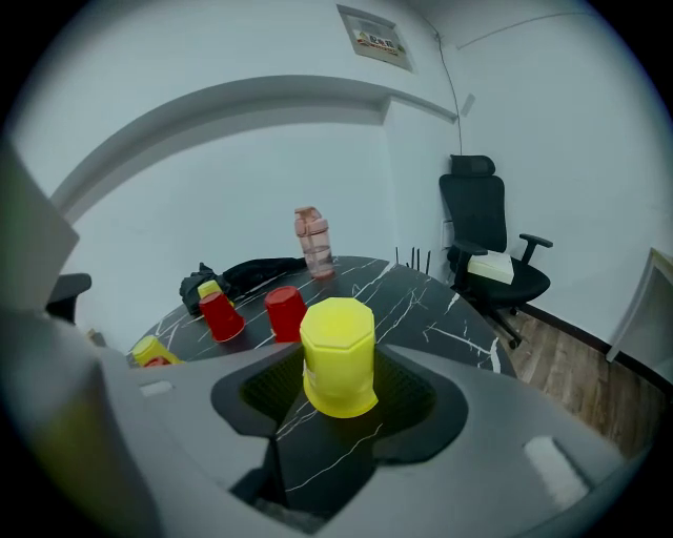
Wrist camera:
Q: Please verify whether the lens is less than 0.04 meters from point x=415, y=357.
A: No.
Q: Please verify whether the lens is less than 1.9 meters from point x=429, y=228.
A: Yes.
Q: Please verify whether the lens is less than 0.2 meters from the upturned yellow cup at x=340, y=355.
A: Yes.
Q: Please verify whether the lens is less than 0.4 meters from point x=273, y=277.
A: No.
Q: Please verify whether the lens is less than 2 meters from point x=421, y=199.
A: Yes.
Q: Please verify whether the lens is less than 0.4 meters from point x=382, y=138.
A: No.
